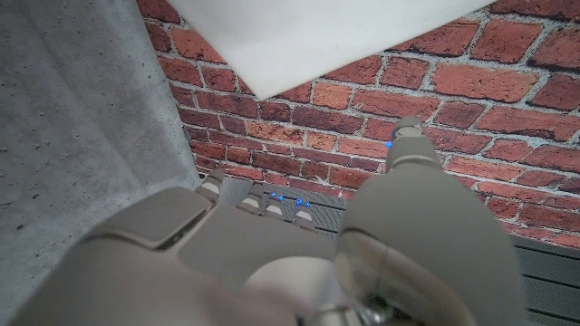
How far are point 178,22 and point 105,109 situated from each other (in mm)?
270

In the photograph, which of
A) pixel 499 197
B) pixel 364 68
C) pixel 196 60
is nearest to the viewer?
pixel 364 68

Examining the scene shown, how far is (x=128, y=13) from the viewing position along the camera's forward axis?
511mm

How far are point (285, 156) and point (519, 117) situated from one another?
1.875 feet

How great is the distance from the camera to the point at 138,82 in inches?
22.41

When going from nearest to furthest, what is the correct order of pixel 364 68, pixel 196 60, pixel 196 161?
pixel 364 68, pixel 196 60, pixel 196 161

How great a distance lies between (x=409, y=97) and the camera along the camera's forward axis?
17.80 inches

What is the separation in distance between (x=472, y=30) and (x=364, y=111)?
222 mm

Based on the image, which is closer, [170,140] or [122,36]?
[122,36]

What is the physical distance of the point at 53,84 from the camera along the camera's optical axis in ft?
1.314

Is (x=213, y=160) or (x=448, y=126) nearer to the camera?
(x=448, y=126)

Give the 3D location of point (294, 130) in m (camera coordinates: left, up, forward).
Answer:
(0.000, 0.106, 0.590)

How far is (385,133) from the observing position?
52.9 centimetres

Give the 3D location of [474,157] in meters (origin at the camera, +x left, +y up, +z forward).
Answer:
(-0.466, 0.031, 0.521)

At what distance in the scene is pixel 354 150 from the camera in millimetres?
593

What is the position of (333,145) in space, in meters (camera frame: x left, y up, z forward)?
(-0.118, 0.068, 0.595)

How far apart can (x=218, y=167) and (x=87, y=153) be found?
0.373 metres

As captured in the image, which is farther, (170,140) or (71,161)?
(170,140)

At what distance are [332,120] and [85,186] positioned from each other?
624 mm

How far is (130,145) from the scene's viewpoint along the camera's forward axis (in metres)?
0.578

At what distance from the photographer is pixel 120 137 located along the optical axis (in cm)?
54.7

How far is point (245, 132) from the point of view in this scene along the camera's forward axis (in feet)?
2.102

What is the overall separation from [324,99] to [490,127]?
38.0cm
